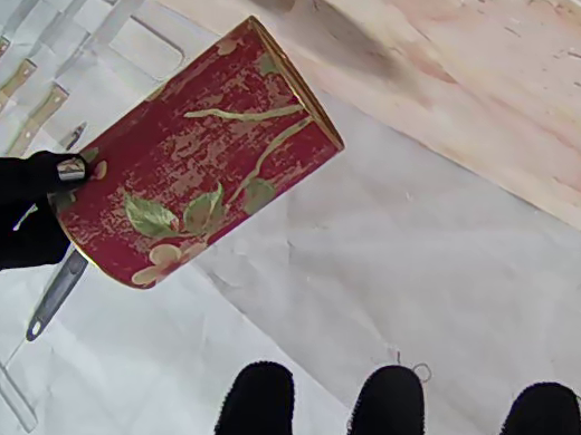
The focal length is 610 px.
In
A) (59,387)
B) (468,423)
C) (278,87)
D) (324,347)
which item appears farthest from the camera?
(59,387)

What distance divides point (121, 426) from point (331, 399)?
0.231 meters

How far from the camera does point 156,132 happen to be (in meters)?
0.379

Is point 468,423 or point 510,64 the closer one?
point 510,64

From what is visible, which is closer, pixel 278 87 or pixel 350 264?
pixel 278 87

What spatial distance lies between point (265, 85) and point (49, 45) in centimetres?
59.7

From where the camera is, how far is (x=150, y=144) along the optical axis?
0.380m

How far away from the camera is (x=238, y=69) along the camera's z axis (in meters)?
0.371

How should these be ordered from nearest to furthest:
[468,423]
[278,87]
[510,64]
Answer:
1. [510,64]
2. [278,87]
3. [468,423]

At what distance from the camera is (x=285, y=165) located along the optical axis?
0.381m

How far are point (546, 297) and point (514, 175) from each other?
0.106 metres

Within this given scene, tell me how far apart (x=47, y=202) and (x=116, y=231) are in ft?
0.148

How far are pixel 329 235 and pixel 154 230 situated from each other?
226mm

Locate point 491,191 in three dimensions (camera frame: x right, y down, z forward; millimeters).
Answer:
(179, -23, 535)

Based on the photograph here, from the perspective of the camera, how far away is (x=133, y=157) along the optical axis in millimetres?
382

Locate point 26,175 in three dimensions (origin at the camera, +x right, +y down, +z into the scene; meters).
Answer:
(-0.150, -0.022, 0.372)

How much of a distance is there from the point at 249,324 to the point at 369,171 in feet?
0.609

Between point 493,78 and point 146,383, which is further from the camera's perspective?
point 146,383

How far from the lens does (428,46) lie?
0.340 meters

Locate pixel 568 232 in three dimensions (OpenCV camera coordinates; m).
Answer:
(0.235, 0.013, 0.499)

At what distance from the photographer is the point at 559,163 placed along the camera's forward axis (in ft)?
1.219

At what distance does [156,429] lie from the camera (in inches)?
23.27

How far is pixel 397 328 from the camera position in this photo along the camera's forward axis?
0.522 m
